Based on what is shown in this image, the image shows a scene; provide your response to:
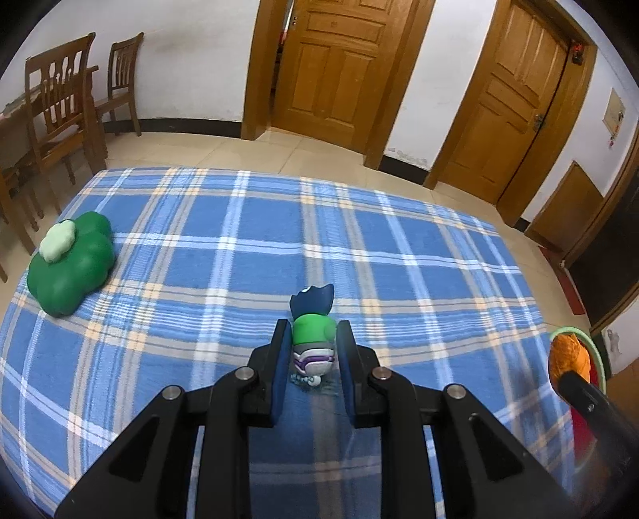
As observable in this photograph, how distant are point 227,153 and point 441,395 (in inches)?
64.06

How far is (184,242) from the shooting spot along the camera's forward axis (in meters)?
0.17

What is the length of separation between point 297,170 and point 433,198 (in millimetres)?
938

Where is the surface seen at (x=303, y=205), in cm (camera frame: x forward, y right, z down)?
(22.4, -1.2, -5.5)

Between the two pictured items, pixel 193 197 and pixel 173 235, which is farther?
pixel 193 197

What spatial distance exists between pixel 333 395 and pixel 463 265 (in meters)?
0.18

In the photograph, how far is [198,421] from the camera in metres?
0.06

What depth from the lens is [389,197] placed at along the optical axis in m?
0.27

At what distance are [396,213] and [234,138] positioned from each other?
1.68 meters

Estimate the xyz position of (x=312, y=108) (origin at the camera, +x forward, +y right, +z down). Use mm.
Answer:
(1561, -28, -1156)

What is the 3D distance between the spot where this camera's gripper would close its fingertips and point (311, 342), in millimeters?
24

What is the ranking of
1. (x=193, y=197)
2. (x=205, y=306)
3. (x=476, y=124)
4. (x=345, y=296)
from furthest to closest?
(x=476, y=124) > (x=193, y=197) > (x=345, y=296) > (x=205, y=306)

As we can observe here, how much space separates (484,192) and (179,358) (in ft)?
7.73

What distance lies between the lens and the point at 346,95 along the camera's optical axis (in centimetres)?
141.7

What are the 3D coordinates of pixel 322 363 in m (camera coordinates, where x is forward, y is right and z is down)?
(0.104, 0.002, 0.044)

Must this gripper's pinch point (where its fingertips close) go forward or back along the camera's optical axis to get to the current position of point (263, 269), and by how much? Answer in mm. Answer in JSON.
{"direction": "forward", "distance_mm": 38}

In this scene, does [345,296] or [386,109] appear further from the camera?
[386,109]

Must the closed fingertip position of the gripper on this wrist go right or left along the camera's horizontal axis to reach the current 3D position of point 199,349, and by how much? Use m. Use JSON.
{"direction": "left", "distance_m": 0.066}

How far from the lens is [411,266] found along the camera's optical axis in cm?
20.0

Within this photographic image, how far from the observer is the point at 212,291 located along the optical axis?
0.15m

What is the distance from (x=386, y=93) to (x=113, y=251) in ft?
5.55

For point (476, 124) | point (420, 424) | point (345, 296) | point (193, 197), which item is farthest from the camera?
point (476, 124)

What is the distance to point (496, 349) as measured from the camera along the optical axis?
0.16 meters

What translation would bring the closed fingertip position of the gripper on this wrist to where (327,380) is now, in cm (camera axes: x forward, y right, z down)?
(-0.3, 0.6, 3.1)

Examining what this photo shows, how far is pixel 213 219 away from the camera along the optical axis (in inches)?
7.50

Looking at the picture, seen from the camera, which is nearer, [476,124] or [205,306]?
[205,306]

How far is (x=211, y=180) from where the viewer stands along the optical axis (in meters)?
0.23
